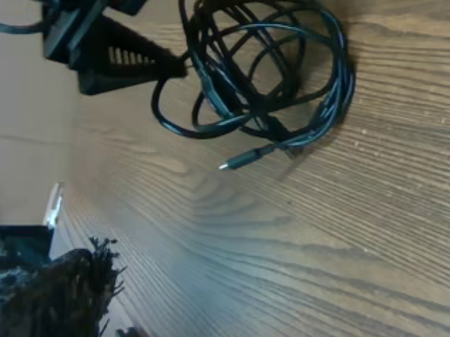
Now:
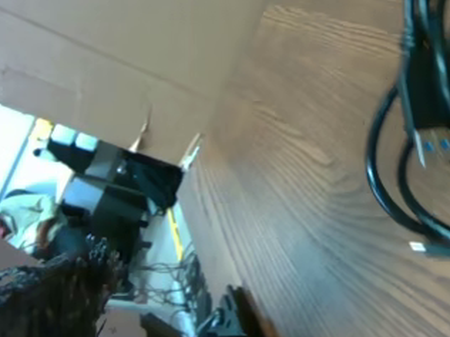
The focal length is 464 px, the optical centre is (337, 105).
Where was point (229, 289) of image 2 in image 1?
[120, 334]
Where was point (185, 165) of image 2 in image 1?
[51, 221]
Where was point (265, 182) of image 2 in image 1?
[132, 211]
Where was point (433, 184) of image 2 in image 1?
[279, 159]
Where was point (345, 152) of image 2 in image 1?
[198, 154]
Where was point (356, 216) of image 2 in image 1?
[221, 215]
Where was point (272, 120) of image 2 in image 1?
[126, 145]
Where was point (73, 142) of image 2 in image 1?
out of view
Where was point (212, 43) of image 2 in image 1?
[44, 82]
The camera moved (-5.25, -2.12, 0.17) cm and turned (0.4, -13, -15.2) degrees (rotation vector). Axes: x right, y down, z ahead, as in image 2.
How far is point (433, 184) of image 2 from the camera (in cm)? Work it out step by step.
Match in image 1: (279, 159)
Lens distortion: small
With the camera's turn undone = (279, 159) rotated by (-0.4, 13, 15.2) degrees = (371, 159)
Shift in x = 371 - 433 = -62 px
Pixels from centre = 371 - 337 = 34 px
Depth = (focal length · move right - pixels from centre · move ahead) / shift = (464 · (-5.25) - 34 · 0.17) / (-62) = (-2436 - 5.78) / (-62) = -2441.78 / (-62) = 39.4 cm
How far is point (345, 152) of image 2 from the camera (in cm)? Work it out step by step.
Match in image 1: (198, 154)
Lens distortion: small
With the camera's turn undone = (198, 154) rotated by (-0.4, 13, 15.2) degrees = (298, 132)
Shift in x = 298 - 345 = -47 px
Pixels from centre = 298 - 337 = -39 px
Depth = (focal length · move right - pixels from centre · move ahead) / shift = (464 · (-5.25) - (-39) · 0.17) / (-47) = (-2436 - (-6.63)) / (-47) = -2429.37 / (-47) = 51.7 cm
